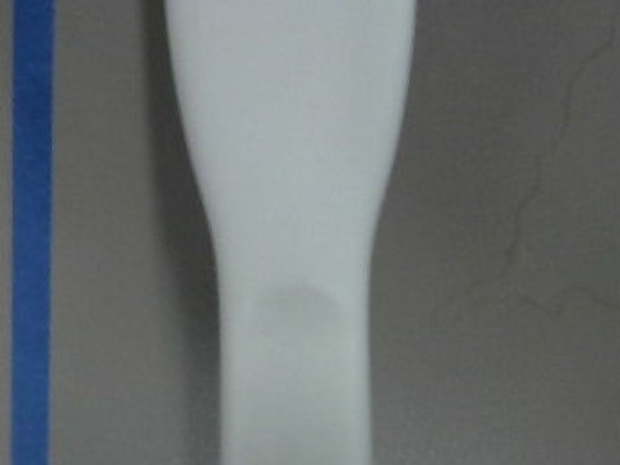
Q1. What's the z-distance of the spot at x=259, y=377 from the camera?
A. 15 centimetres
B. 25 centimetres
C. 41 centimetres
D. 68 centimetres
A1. A.

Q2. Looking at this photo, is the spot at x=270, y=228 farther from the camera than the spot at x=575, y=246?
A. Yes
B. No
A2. B.

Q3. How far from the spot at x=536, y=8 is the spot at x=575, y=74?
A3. 2 centimetres.

